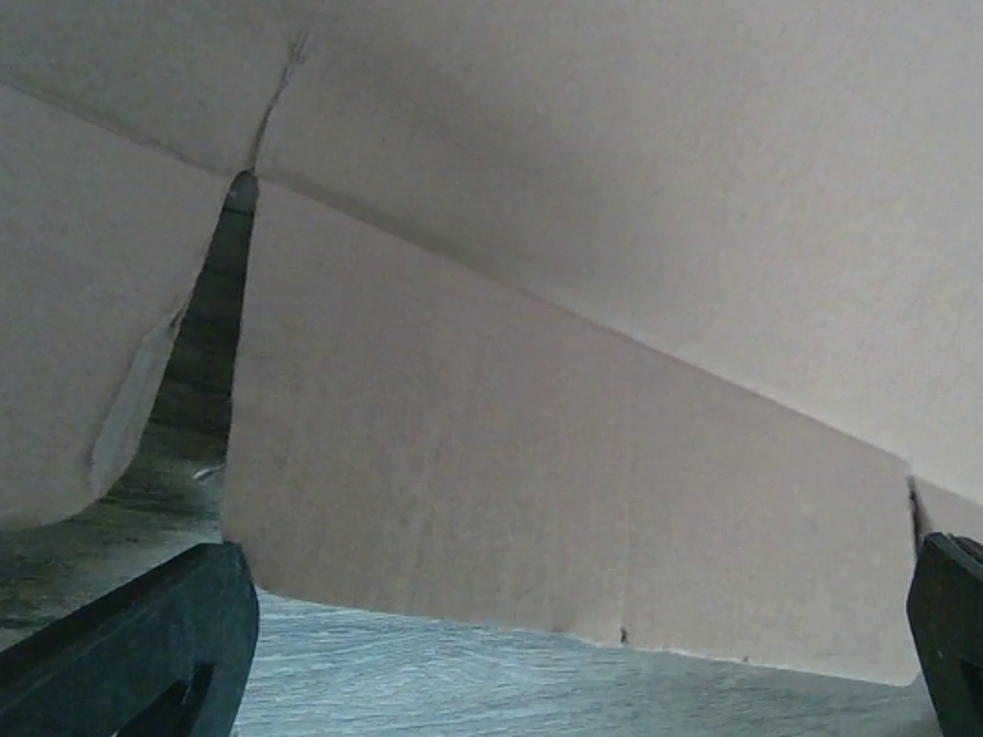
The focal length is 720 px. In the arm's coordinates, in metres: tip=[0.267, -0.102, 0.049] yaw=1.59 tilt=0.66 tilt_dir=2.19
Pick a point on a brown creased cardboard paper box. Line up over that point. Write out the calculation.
Brown creased cardboard paper box: at (670, 185)
Spot straight below the gripper: (481, 512)
Gap right in the picture ≈ 0.050 m
Gap up in the picture ≈ 0.059 m
Picture right, in the arm's axes = (cos(yaw), sin(yaw)) = (cos(1.59), sin(1.59)) = (-0.019, 1.000)
Picture up, in the arm's axes = (-sin(yaw), cos(yaw)) = (-1.000, -0.019)
Move = gap right · picture right + gap up · picture up = 0.050 · (-0.019, 1.000) + 0.059 · (-1.000, -0.019) = (-0.060, 0.049) m
Goal = tip + move = (0.267, -0.102) + (-0.060, 0.049) = (0.207, -0.053) m
Length of the move = √((-0.060)² + 0.049²) = 0.077 m
Lined up before the move (within 0.02 m)? 0.077 ≥ 0.02, so no
